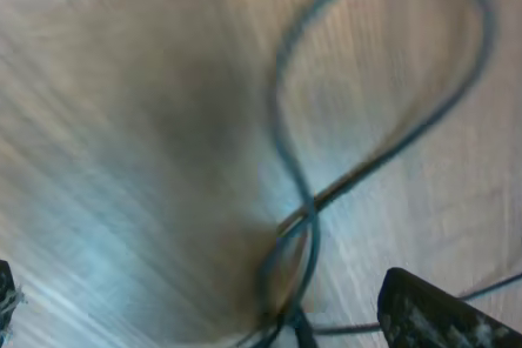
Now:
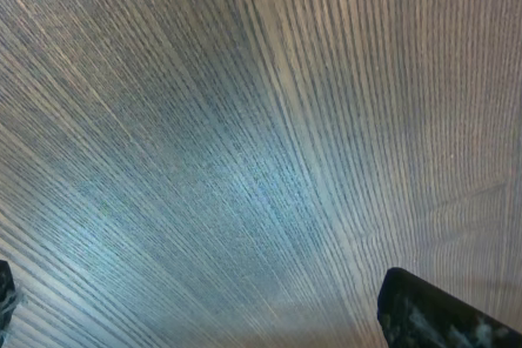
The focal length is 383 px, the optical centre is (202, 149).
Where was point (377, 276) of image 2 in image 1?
[377, 281]
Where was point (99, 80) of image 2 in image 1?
[92, 90]
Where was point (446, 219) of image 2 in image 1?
[445, 225]
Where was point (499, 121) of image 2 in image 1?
[495, 126]
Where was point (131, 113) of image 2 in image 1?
[124, 122]
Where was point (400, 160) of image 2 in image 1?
[396, 166]
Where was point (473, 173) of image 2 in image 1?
[471, 179]
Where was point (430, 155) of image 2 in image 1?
[427, 161]
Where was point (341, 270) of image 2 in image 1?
[340, 278]
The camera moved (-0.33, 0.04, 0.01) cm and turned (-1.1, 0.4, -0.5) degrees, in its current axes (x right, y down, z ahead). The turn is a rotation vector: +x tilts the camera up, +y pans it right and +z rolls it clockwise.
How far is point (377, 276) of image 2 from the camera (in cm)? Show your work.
Match in image 1: (377, 281)
Lens distortion: small
Without the rotation = (377, 281) rotated by (1.1, -0.4, 0.5) degrees = (372, 274)
Disparity in x = 372 - 377 = -5 px, too small to triangulate
Depth ≈ 24.3 cm
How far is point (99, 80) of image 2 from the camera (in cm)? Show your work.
Match in image 1: (92, 90)
Lens distortion: small
Without the rotation = (92, 90) rotated by (1.1, -0.4, 0.5) degrees = (89, 81)
Disparity in x = 89 - 99 = -10 px
Pixels from centre = 89 - 202 = -113 px
Depth = (focal length * move right - pixels from centre * move ahead) / disparity = (383 * (-0.33) - (-113) * 0.01) / (-10) = (-126.39 - (-1.13)) / (-10) = -125.26 / (-10) = 12.5 cm
